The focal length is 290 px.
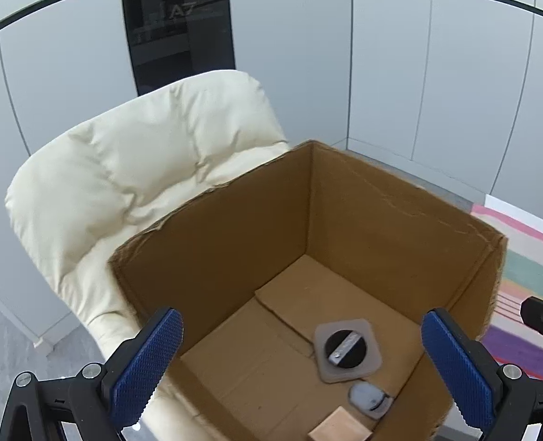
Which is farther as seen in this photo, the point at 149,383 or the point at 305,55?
the point at 305,55

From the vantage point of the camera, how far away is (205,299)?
0.353 m

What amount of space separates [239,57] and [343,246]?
32.85 inches

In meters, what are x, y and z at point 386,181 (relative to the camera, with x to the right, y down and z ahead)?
(0.134, -0.046, 0.314)

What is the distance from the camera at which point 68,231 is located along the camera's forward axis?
31.6 centimetres

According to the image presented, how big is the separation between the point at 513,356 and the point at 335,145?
4.868 ft

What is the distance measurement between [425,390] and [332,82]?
1438 millimetres

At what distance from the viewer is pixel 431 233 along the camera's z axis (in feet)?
0.976

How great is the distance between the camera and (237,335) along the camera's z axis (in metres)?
0.390

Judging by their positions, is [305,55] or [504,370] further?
[305,55]

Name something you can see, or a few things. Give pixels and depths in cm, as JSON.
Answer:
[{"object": "cream chair", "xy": [140, 179], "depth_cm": 42.6}, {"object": "cardboard box", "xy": [396, 221], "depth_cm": 33.0}]

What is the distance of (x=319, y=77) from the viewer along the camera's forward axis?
125.1 centimetres

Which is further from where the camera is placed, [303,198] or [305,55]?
[305,55]

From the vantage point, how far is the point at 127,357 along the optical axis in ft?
0.240

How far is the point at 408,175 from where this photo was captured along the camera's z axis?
142.1cm

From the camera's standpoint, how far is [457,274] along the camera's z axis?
290 mm

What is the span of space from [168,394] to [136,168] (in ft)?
1.086

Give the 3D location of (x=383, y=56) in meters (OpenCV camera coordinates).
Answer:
(0.541, -0.837, 1.186)
